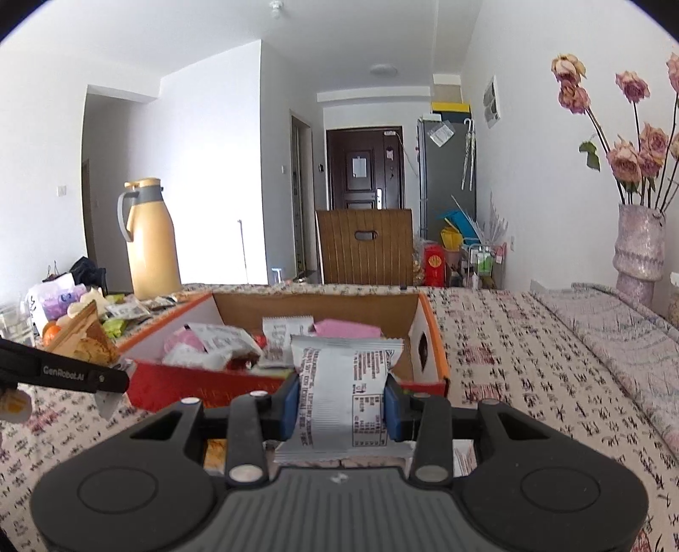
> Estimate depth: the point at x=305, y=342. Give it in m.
The point at x=305, y=342 lies at roughly 0.14 meters from the camera.
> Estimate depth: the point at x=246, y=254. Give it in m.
The point at x=246, y=254 lies at roughly 2.88 meters from the camera.
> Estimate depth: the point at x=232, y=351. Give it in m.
The point at x=232, y=351 lies at roughly 0.31 meters from the camera.
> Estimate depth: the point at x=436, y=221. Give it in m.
The point at x=436, y=221 lies at roughly 2.85 meters from the camera.
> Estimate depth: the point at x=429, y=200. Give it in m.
The point at x=429, y=200 lies at roughly 2.82 meters from the camera.
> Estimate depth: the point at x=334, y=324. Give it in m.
The point at x=334, y=324 lies at roughly 0.32 meters from the camera.
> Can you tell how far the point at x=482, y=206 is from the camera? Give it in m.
The estimated depth of the point at x=482, y=206 from the camera is 2.45 meters.
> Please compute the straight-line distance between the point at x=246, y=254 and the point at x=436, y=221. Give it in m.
The Euclidean distance from the point at x=246, y=254 to the point at x=436, y=221 measures 1.84 meters.
